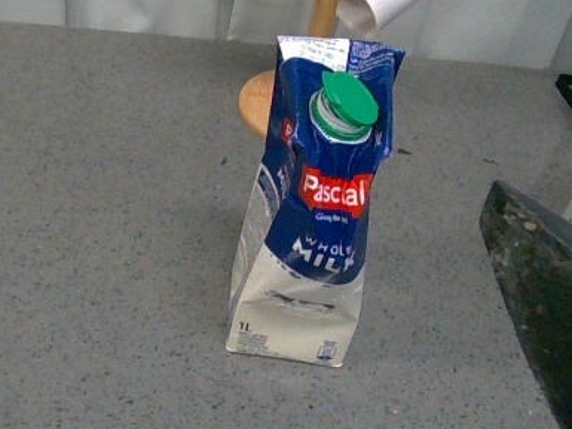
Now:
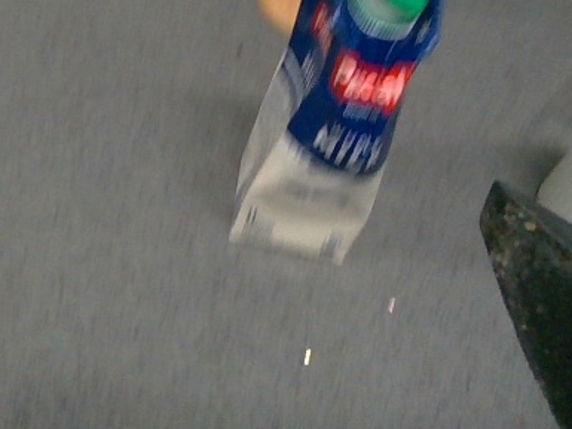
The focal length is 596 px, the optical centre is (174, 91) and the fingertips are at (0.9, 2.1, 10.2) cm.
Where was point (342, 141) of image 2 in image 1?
[318, 249]
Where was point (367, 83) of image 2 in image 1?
[333, 193]
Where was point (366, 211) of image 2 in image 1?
[354, 316]
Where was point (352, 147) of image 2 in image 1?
[327, 255]
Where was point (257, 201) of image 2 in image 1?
[249, 309]
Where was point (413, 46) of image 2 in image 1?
[369, 157]
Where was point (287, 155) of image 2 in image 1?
[270, 262]
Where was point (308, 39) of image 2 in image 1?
[278, 152]
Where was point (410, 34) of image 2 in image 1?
[366, 146]
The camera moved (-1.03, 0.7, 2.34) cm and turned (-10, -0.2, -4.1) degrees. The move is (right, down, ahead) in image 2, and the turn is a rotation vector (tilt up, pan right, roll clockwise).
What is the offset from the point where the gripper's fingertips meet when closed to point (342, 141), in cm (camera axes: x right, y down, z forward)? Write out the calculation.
Match in image 1: (318, 249)
Lens distortion: small
With the camera's turn undone = (318, 249) rotated by (10, 0.2, 4.1) degrees = (308, 151)
Parallax in x = 308 - 342 = -34 px
Pixels from centre = 308 - 174 = 134 px
Depth = (focal length * move right - pixels from centre * move ahead) / parallax = (596 * (-1.03) - 134 * 2.34) / (-34) = (-613.88 - 313.56) / (-34) = -927.44 / (-34) = 27.3 cm
Right of the camera = (x - centre x) * depth / focal length = (342 - 174) * 27.3 / 596 = 7.7 cm
Down from the camera = (y - centre y) * depth / focal length = (141 - 91) * 27.3 / 596 = 2.3 cm
From the fingertips = (right, down, depth) - fingertips = (7.7, 2.3, 27.3) - (0.9, 2.1, 10.2) = (6.8, 0.2, 17.1) cm
Is that point where the fingertips would close? no
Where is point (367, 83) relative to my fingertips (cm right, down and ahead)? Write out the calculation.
Match in image 1: (333, 193)
Lens distortion: small
With the camera's turn undone = (333, 193) rotated by (10, 0.2, 4.1) degrees = (329, 99)
Parallax in x = 329 - 367 = -38 px
Pixels from centre = 329 - 174 = 155 px
Depth = (focal length * move right - pixels from centre * move ahead) / parallax = (596 * (-1.03) - 155 * 2.34) / (-38) = (-613.88 - 362.7) / (-38) = -976.58 / (-38) = 25.7 cm
Right of the camera = (x - centre x) * depth / focal length = (367 - 174) * 25.7 / 596 = 8.3 cm
Down from the camera = (y - centre y) * depth / focal length = (83 - 91) * 25.7 / 596 = -0.3 cm
From the fingertips = (right, down, depth) - fingertips = (8.3, -0.3, 25.7) - (0.9, 2.1, 10.2) = (7.4, -2.4, 15.5) cm
Is that point where the fingertips would close? no
